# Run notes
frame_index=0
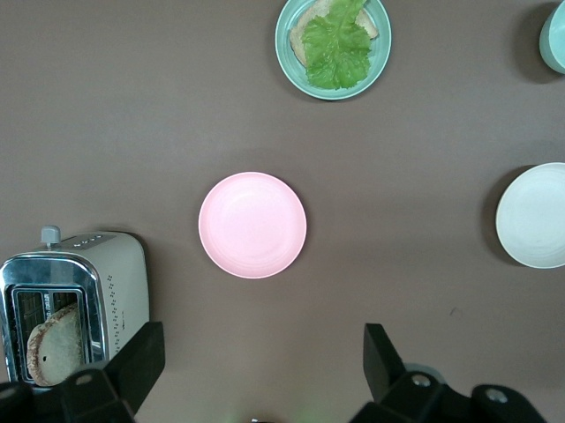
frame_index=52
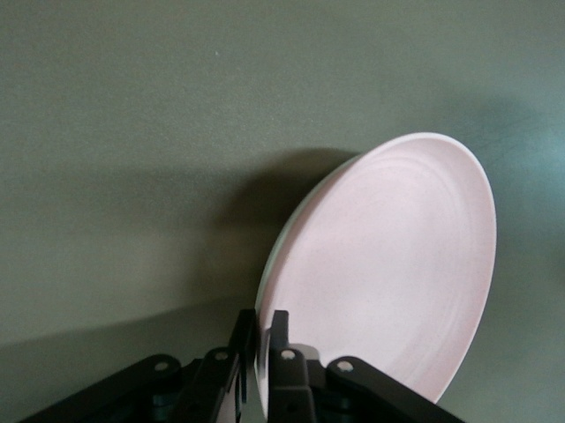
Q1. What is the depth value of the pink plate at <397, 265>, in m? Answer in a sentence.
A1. The picture puts the pink plate at <397, 265> at a depth of 0.212m.

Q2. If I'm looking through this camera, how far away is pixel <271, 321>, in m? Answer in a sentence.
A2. Along the camera's viewing axis, pixel <271, 321> is 0.144m out.

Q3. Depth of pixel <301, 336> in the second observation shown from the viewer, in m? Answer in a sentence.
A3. The range from the camera to pixel <301, 336> in the second observation shown is 0.180m.

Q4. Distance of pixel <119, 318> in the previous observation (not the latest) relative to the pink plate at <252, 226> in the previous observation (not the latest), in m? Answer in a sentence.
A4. The direct distance between the pink plate at <252, 226> in the previous observation (not the latest) and pixel <119, 318> in the previous observation (not the latest) works out to 0.272m.

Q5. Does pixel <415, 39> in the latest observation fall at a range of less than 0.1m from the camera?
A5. no

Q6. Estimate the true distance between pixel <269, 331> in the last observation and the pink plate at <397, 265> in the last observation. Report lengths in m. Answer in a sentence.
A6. The actual distance between pixel <269, 331> in the last observation and the pink plate at <397, 265> in the last observation is close to 0.104m.

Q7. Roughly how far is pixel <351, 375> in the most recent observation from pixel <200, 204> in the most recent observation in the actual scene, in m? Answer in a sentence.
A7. The Euclidean distance from pixel <351, 375> in the most recent observation to pixel <200, 204> in the most recent observation measures 0.104m.

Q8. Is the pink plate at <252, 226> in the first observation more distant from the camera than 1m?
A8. no

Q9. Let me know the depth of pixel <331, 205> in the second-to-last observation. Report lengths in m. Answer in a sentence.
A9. In camera coordinates, pixel <331, 205> in the second-to-last observation has a depth of 0.654m.

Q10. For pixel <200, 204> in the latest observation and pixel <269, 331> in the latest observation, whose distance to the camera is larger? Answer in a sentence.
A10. Comparing pixel <269, 331> in the latest observation and pixel <200, 204> in the latest observation, the more distant object is pixel <200, 204> in the latest observation.

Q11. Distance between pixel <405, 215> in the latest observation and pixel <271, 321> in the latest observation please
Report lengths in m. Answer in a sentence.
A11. Between pixel <405, 215> in the latest observation and pixel <271, 321> in the latest observation, the distance is 0.109m.

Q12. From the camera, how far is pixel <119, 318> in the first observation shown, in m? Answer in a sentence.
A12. The distance between the lens and pixel <119, 318> in the first observation shown is 0.552m.

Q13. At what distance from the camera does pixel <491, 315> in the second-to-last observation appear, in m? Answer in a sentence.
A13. From the lens, pixel <491, 315> in the second-to-last observation is about 0.686m away.

